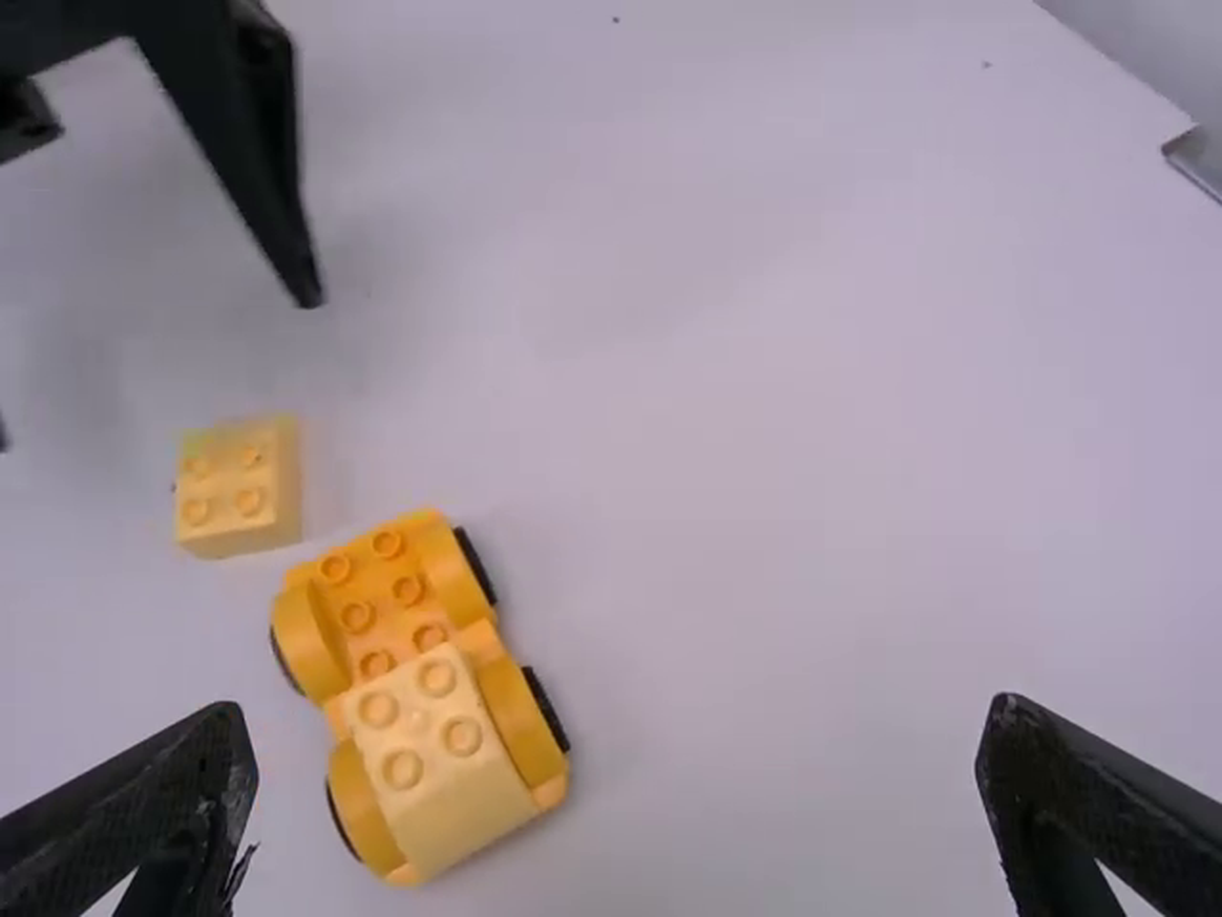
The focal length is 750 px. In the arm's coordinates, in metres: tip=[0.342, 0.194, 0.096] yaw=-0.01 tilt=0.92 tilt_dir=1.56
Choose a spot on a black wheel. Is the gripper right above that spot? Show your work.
Black wheel: at (461, 533)
Where the gripper would land: (617, 796)
Error right in the picture ≈ -0.046 m
Error up in the picture ≈ 0.072 m
Picture right, in the arm's axes = (cos(yaw), sin(yaw)) = (cos(-0.01), sin(-0.01)) = (1.000, -0.010)
Picture up, in the arm's axes = (-sin(yaw), cos(yaw)) = (0.010, 1.000)
Move = error right × picture right + error up × picture up = -0.046 × (1.000, -0.010) + 0.072 × (0.010, 1.000) = (-0.045, 0.072) m
Goal = tip + move = (0.342, 0.194) + (-0.045, 0.072) = (0.297, 0.266) m
Distance to move = √((-0.045)² + 0.072²) = 0.085 m
Lined up (within 0.02 m)? 0.085 ≥ 0.02, so no
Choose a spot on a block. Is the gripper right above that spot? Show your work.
Block: at (239, 472)
Where the gripper would land: (617, 796)
Error right in the picture ≈ -0.120 m
Error up in the picture ≈ 0.093 m
Picture right, in the arm's axes = (cos(yaw), sin(yaw)) = (cos(-0.01), sin(-0.01)) = (1.000, -0.010)
Picture up, in the arm's axes = (-sin(yaw), cos(yaw)) = (0.010, 1.000)
Move = error right × picture right + error up × picture up = -0.120 × (1.000, -0.010) + 0.093 × (0.010, 1.000) = (-0.119, 0.094) m
Goal = tip + move = (0.342, 0.194) + (-0.119, 0.094) = (0.223, 0.288) m
Distance to move = √((-0.119)² + 0.094²) = 0.152 m
Lined up (within 0.02 m)? 0.152 ≥ 0.02, so no
